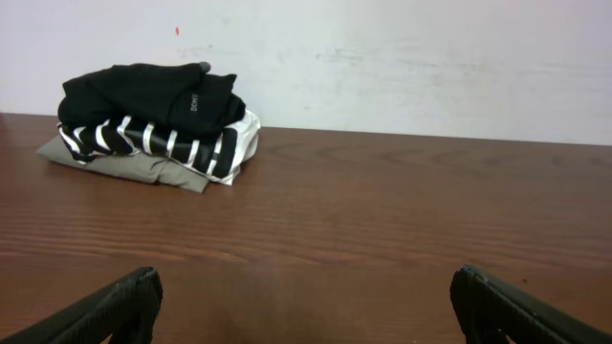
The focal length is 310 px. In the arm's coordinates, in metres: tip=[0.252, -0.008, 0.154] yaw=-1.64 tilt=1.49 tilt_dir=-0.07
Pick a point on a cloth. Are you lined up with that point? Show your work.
Cloth: at (145, 168)
Spot straight below the gripper: below the picture
Offset right in the picture ≈ -0.199 m
Offset up in the picture ≈ 0.279 m
Picture right, in the arm's axes = (cos(yaw), sin(yaw)) = (cos(-1.64), sin(-1.64)) = (-0.069, -0.998)
Picture up, in the arm's axes = (-sin(yaw), cos(yaw)) = (0.998, -0.069)
Move = offset right * picture right + offset up * picture up = -0.199 * (-0.069, -0.998) + 0.279 * (0.998, -0.069) = (0.292, 0.179) m
Target = tip + move = (0.252, -0.008) + (0.292, 0.179) = (0.544, 0.171) m
Length of the move = sqrt(0.292^2 + 0.179^2) = 0.342 m
Lined up (within 0.02 m)? 0.342 >= 0.02, so no
